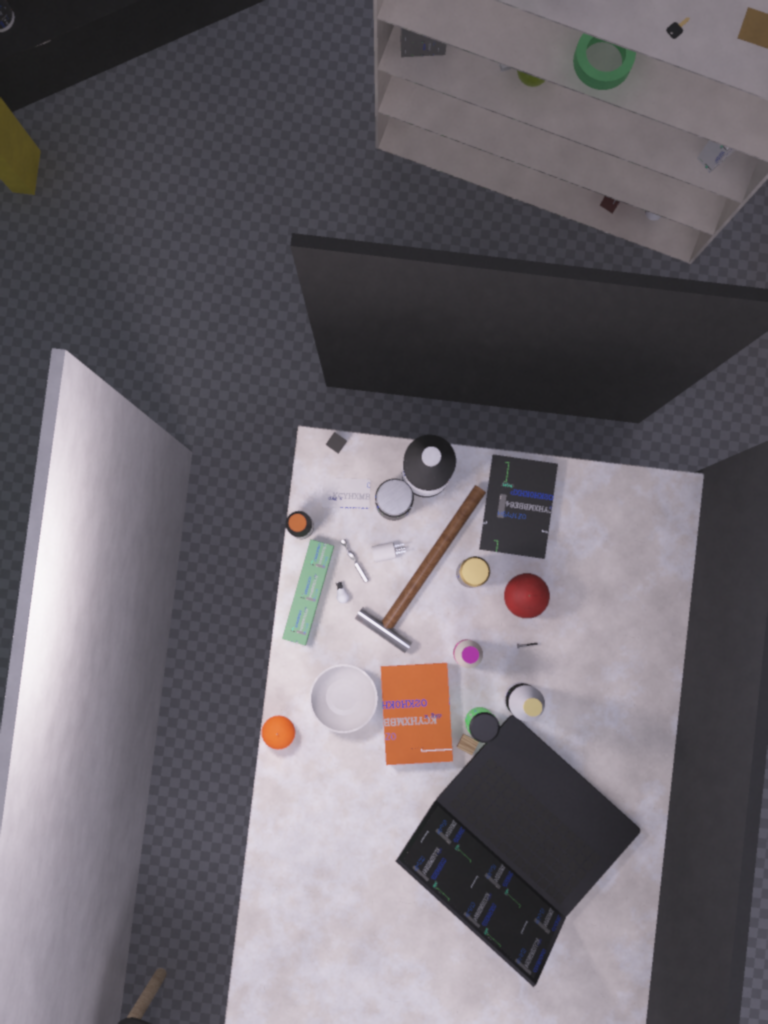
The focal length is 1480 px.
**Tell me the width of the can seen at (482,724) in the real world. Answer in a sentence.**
It's about 0.07 metres across.

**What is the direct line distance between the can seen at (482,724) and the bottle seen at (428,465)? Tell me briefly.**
roughly 0.47 metres

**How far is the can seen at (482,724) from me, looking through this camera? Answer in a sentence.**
I'd estimate 2.53 metres.

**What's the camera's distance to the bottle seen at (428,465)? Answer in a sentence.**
It's 2.39 metres away.

